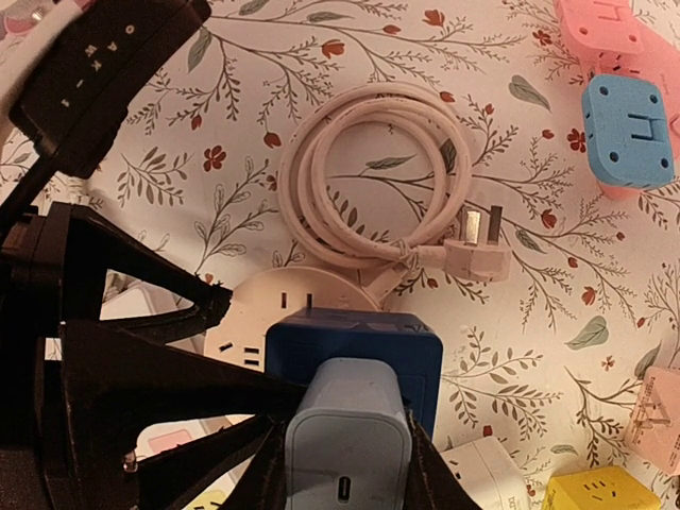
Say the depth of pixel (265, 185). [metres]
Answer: 0.210 metres.
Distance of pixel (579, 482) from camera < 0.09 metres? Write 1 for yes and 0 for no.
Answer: 0
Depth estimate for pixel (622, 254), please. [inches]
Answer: 7.4 inches.
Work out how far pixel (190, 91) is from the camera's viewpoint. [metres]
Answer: 0.218 metres.
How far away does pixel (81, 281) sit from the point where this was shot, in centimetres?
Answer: 11.6 centimetres.
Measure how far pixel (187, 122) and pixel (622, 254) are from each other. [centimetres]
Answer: 30.1 centimetres.
